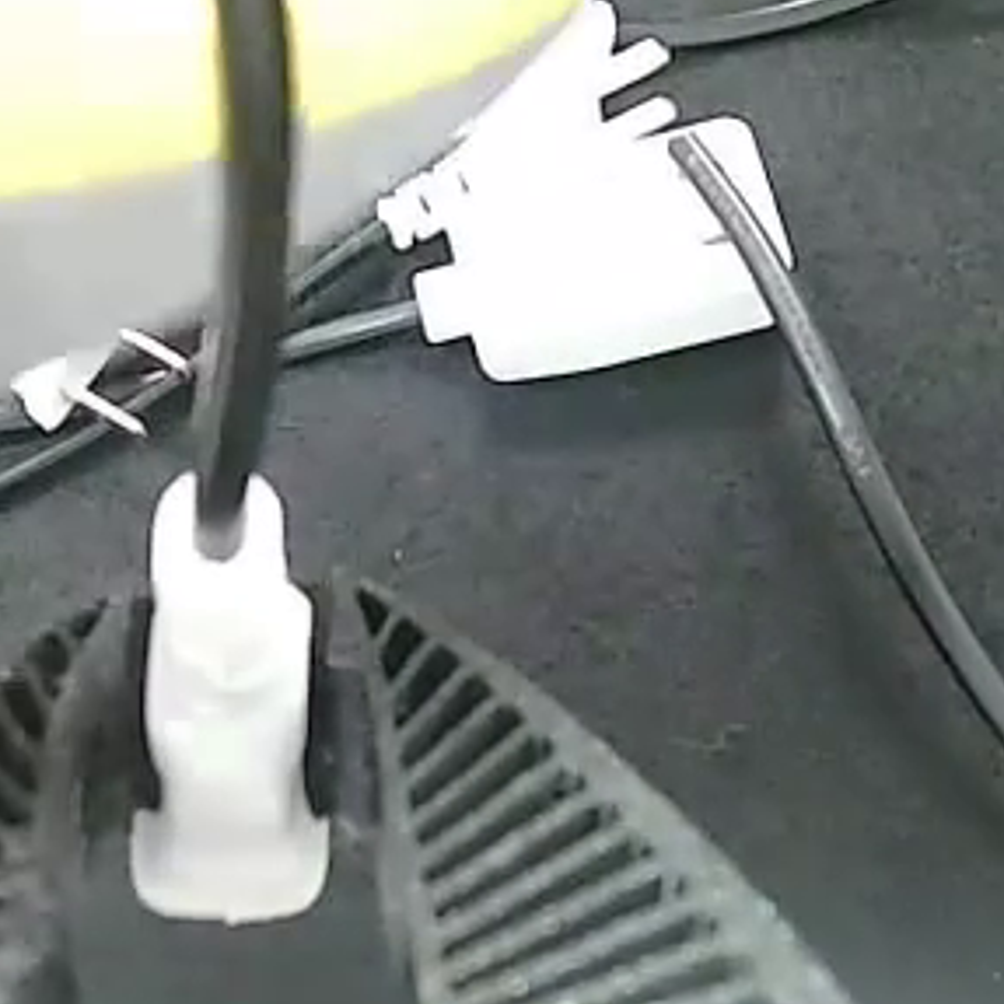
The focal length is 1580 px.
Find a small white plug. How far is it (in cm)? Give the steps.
Position in the image: (232, 851)
Opposite edges: (145, 699), (306, 699)
Span in the image = 306 - 145 = 161 px
True span ≈ 1.3 cm
Depth = focal length · true span / span in the image = 1580 · 1.3 / 161 = 12.8 cm
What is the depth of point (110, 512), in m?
0.258
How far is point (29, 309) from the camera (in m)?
0.090
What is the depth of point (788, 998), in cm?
8.7
